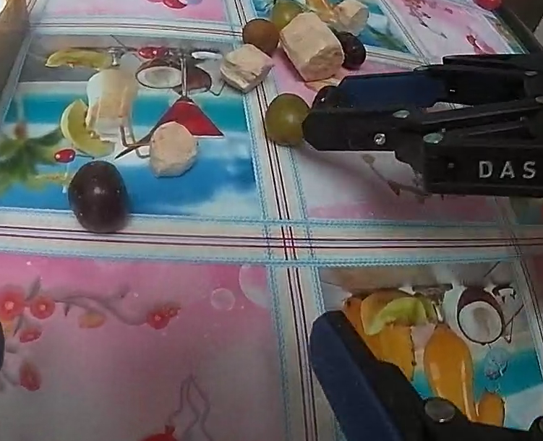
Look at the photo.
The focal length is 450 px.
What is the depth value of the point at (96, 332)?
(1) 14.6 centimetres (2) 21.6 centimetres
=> 1
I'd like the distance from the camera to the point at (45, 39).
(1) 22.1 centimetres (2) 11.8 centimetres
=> 1
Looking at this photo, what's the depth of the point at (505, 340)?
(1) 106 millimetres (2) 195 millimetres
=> 2
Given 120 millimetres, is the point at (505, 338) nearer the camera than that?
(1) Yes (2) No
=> 2
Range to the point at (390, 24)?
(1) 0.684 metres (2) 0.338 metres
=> 2
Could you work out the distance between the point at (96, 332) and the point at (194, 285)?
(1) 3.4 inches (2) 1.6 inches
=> 2
